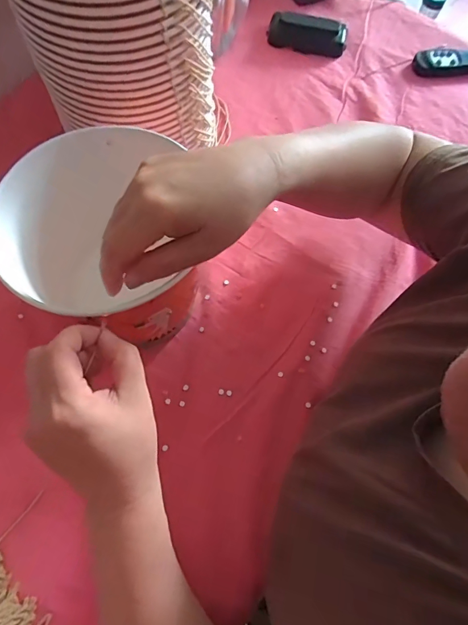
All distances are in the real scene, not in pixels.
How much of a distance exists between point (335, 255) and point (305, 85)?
0.263m

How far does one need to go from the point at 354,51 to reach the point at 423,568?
2.112 feet

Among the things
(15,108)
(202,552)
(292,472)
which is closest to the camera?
(292,472)

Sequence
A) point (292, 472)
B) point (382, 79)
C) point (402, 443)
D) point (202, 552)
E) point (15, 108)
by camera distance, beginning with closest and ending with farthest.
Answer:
point (402, 443) → point (292, 472) → point (202, 552) → point (15, 108) → point (382, 79)

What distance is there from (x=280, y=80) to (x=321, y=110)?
7.6 cm

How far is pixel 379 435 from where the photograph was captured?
26.3 cm

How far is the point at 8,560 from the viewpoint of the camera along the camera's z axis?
309 millimetres

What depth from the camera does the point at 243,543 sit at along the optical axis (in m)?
0.328

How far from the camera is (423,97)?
53.9 centimetres

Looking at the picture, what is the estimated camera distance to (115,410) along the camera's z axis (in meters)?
0.233

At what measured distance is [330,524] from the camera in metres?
0.235

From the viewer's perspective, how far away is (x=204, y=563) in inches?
12.66

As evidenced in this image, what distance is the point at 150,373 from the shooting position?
37.3 centimetres

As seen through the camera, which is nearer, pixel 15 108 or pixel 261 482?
pixel 261 482

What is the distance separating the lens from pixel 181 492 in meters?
0.337

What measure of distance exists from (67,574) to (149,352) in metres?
0.200

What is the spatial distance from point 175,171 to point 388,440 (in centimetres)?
21.5

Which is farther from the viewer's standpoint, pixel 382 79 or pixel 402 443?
pixel 382 79

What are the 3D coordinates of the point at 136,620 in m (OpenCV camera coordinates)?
(-0.062, 0.195, 0.240)

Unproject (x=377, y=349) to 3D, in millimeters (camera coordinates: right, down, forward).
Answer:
(116, 30, 318)

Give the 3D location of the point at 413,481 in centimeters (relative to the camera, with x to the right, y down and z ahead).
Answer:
(10.3, 9.7, 22.3)

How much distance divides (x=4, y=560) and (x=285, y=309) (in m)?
0.333

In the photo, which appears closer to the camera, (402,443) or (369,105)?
(402,443)
